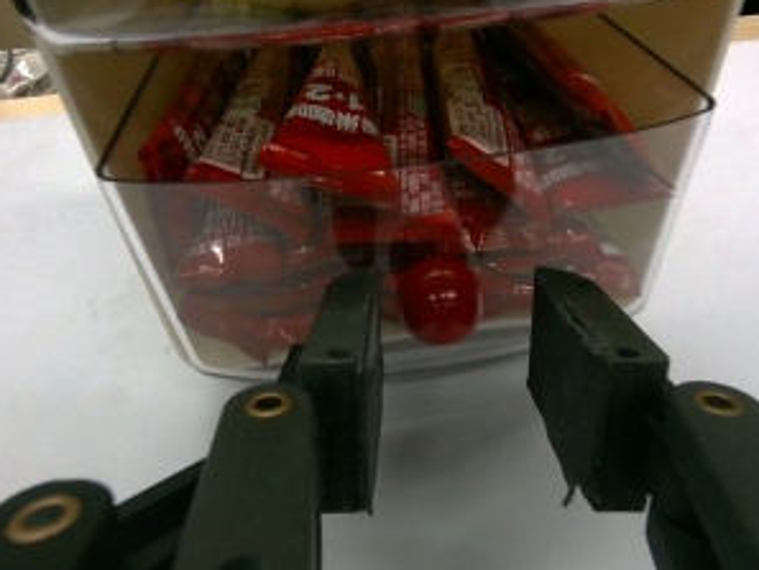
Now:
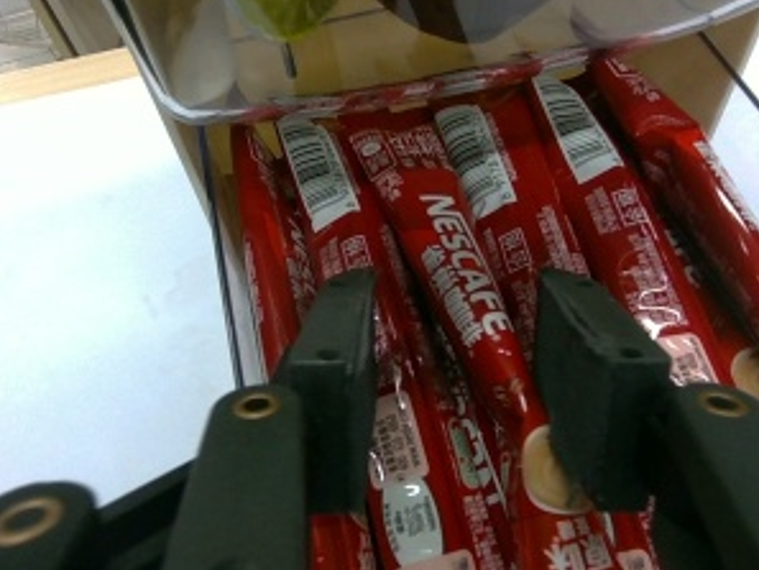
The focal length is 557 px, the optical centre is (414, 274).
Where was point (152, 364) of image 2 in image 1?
[76, 366]
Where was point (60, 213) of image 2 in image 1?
[39, 214]
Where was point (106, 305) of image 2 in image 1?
[51, 303]
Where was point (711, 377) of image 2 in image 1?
hidden
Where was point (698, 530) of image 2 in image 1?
on the gripper
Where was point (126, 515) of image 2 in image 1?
on the gripper
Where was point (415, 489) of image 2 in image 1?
hidden
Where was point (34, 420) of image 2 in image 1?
out of view
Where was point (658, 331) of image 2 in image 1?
hidden
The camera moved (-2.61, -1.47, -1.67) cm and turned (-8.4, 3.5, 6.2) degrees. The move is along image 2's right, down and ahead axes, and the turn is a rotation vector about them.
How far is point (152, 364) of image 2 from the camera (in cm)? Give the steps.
Same point in image 1: (76, 366)
Lens distortion: small
Without the rotation = (76, 366) rotated by (8.4, -3.5, -6.2) degrees = (42, 324)
Parallax in x = 42 - 152 = -110 px
Pixels from centre = 42 - 414 = -372 px
Depth = (focal length * move right - pixels from centre * move ahead) / parallax = (557 * (-2.61) - (-372) * (-1.67)) / (-110) = (-1453.77 - 621.24) / (-110) = -2075.01 / (-110) = 18.9 cm
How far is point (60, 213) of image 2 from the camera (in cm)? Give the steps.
Same point in image 1: (39, 214)
Lens distortion: small
Without the rotation = (39, 214) rotated by (8.4, -3.5, -6.2) degrees = (-31, 171)
Parallax in x = -31 - 60 = -91 px
Pixels from centre = -31 - 414 = -445 px
Depth = (focal length * move right - pixels from centre * move ahead) / parallax = (557 * (-2.61) - (-445) * (-1.67)) / (-91) = (-1453.77 - 743.15) / (-91) = -2196.92 / (-91) = 24.1 cm
